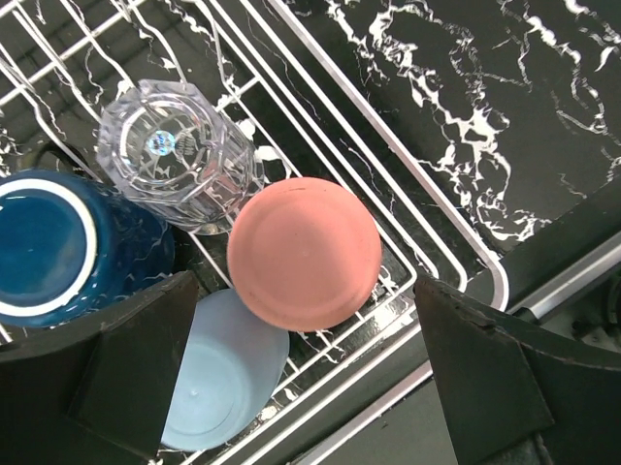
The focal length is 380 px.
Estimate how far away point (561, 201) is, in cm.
29.2
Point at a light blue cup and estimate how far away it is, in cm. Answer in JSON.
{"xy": [223, 373], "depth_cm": 16.6}
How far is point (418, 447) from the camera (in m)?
0.280
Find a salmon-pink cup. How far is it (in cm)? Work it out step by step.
Position in the image: (303, 252)
Opposite edges: (227, 254), (381, 254)
Size in pixels = 381 - 227 = 154 px
Actual size ≈ 6.0 cm
Depth = focal length × actual size / size in pixels = 380 × 6.0 / 154 = 14.8 cm
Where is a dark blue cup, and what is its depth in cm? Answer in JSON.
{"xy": [58, 246], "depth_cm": 19.2}
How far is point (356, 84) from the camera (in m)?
0.303
